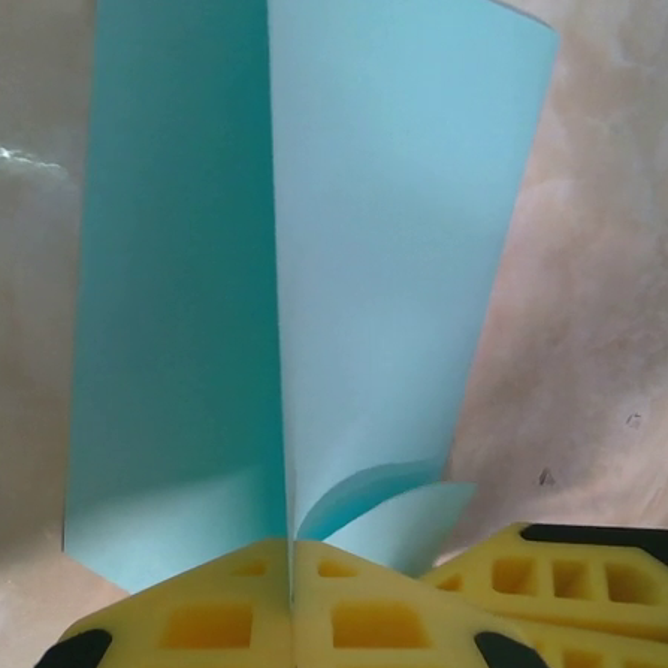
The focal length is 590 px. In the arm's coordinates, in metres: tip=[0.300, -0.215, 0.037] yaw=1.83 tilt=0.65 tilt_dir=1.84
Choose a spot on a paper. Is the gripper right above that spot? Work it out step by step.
Paper: pixel (283, 311)
Spot straight below the gripper: (225, 502)
Error right in the image ≈ 0.014 m
Error up in the image ≈ 0.034 m
Image right, in the arm's axes = (cos(yaw), sin(yaw)) = (cos(1.83), sin(1.83)) = (-0.256, 0.967)
Image up, in the arm's axes = (-sin(yaw), cos(yaw)) = (-0.967, -0.256)
Move = error right × image right + error up × image up = 0.014 × (-0.256, 0.967) + 0.034 × (-0.967, -0.256) = (-0.036, 0.005) m
Target = tip + move = (0.300, -0.215) + (-0.036, 0.005) = (0.264, -0.210) m
Length of the move = √((-0.036)² + 0.005²) = 0.036 m
Lined up (within 0.02 m)? 0.036 ≥ 0.02, so no
